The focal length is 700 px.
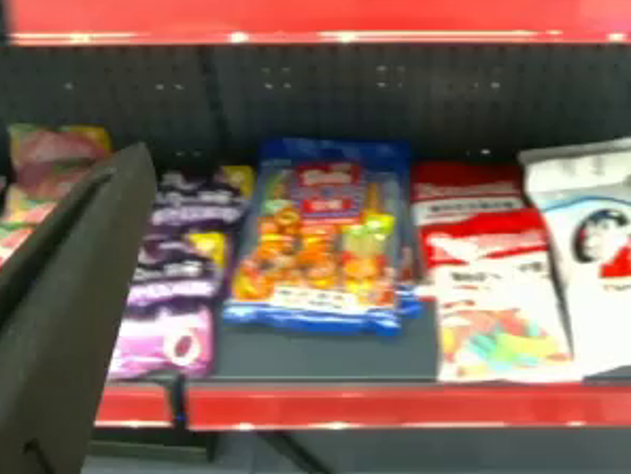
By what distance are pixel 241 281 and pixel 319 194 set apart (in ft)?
0.410

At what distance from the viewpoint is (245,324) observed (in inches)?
26.17

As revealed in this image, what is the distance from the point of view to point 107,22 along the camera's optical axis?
0.333 meters

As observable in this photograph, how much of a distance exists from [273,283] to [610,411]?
0.331 m

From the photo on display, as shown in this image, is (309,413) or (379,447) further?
(379,447)

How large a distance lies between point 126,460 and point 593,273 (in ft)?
2.273

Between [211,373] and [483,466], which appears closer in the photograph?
[211,373]

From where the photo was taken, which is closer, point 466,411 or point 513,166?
point 466,411

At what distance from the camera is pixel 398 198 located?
28.52 inches

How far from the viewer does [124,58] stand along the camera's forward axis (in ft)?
2.422

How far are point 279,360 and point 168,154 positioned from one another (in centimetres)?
30.6

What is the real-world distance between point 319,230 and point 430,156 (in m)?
0.186

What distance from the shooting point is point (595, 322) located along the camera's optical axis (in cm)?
62.3

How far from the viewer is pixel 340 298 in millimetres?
646

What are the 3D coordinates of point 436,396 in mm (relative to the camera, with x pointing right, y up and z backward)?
(109, -142, -622)

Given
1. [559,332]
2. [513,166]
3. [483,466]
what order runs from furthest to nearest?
[483,466]
[513,166]
[559,332]

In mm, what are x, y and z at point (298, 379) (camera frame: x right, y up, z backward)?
(-13, -126, -630)

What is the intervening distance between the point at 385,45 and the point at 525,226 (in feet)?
0.755

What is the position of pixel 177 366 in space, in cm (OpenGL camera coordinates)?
(-12.1, -11.5, -63.8)

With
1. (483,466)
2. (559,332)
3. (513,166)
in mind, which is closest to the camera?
(559,332)

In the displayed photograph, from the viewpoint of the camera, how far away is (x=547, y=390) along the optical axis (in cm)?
61.4

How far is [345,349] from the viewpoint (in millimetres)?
642

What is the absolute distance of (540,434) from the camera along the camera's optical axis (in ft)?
3.226
